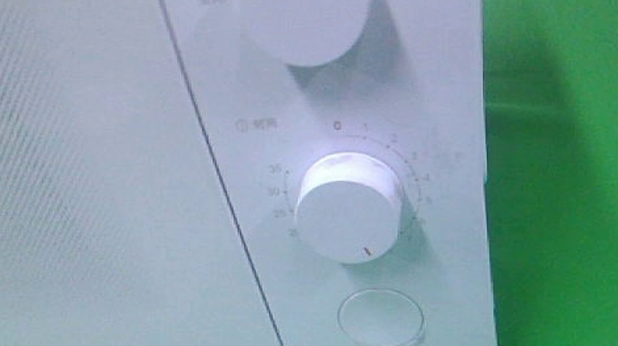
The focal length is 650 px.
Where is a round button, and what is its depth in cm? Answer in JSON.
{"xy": [305, 12], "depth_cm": 18.0}
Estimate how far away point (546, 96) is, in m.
0.489
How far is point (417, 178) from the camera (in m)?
0.226
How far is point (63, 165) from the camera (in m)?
0.236
